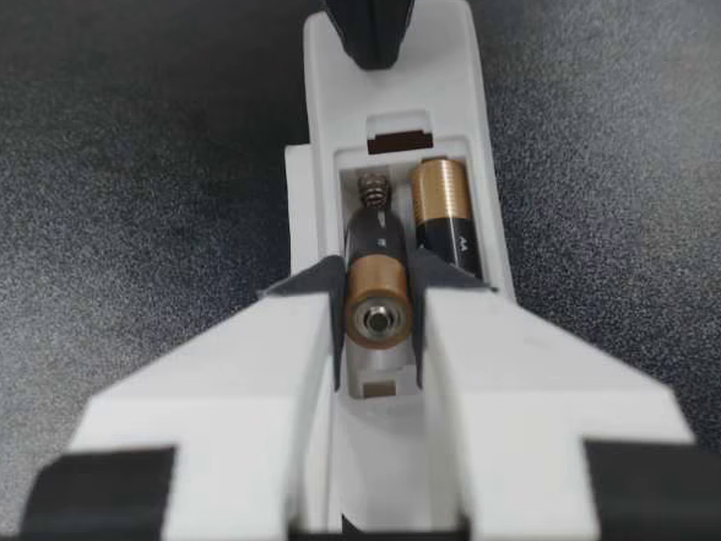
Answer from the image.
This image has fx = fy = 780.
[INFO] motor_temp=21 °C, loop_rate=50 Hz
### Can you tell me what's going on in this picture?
A gripper with white and black fingers is holding a black and copper-coloured battery at the open battery compartment of a white device, with another battery already beside it.

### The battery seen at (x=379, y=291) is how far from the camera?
12.1 cm.

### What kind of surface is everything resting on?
A dark, speckled surface

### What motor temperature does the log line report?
The log line reports a motor temperature of 21 °C.

